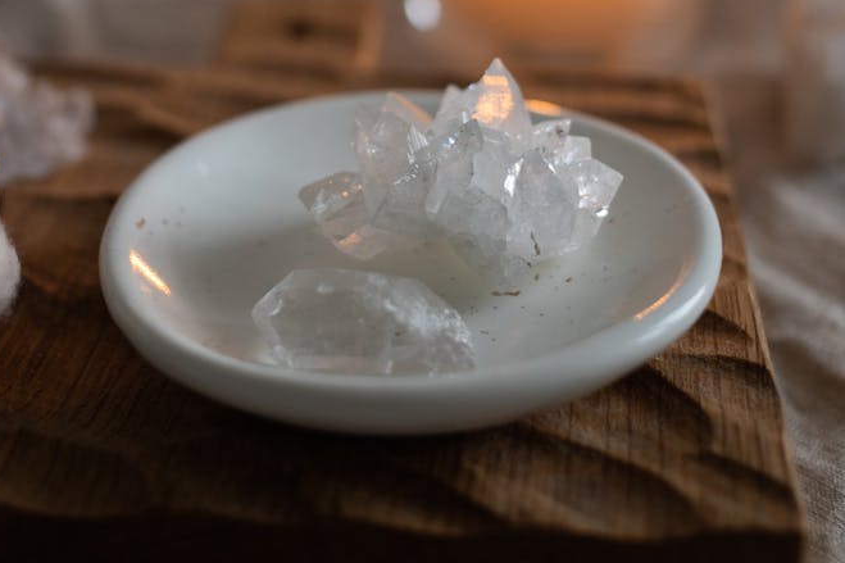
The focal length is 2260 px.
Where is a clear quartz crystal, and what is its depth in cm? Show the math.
Position in the image: (469, 178)
Edges: (301, 193), (619, 178)
Size in the image = √((619 − 301)² + (193 − 178)²) = 318 px
Physical size ≈ 6.0 cm
Distance = focal length × physical size / size in the image = 2260 × 6.0 / 318 = 42.6 cm
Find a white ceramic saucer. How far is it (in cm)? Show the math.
Position in the image: (268, 232)
Edges: (100, 262), (709, 296)
Size in the image = √((709 − 100)² + (296 − 262)²) = 610 px
Physical size ≈ 11.5 cm
Distance = focal length × physical size / size in the image = 2260 × 11.5 / 610 = 42.6 cm
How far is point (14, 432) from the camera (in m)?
0.410
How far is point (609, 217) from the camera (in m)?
0.441
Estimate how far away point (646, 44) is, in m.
0.604
